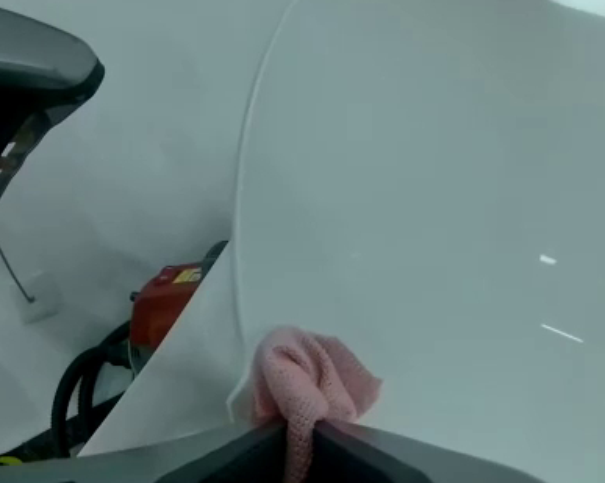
Tell me which of the spot at pixel 132,289 and the spot at pixel 308,291 is more distant from the lens. Tell me briefly.
The spot at pixel 132,289 sits farther back.
From the camera, how far is the spot at pixel 343,199? Roughly is fine. Tell me briefly.
Depth: 100mm.
Can you tell if the spot at pixel 286,105 is closer to the camera than the spot at pixel 408,422? Yes or no?
No
